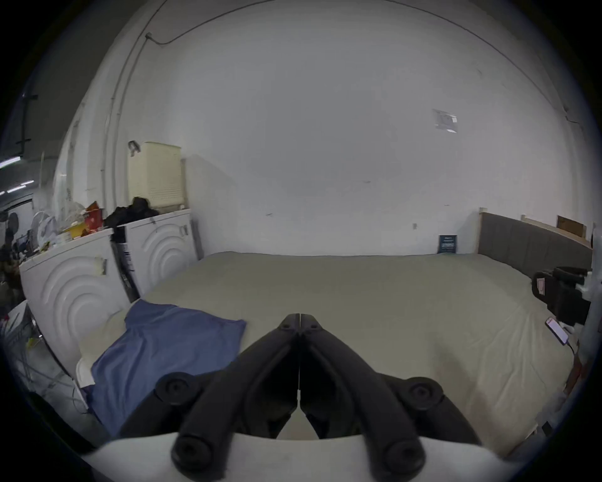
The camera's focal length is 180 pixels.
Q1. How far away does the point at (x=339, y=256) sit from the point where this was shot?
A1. approx. 107.4 cm

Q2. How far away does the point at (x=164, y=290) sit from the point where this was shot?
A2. approx. 66.5 cm

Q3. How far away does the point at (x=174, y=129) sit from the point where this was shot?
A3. approx. 107.9 cm

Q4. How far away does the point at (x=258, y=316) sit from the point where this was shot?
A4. approx. 53.6 cm

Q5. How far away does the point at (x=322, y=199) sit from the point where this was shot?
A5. approx. 108.8 cm

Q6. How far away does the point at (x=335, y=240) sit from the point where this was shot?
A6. approx. 113.7 cm

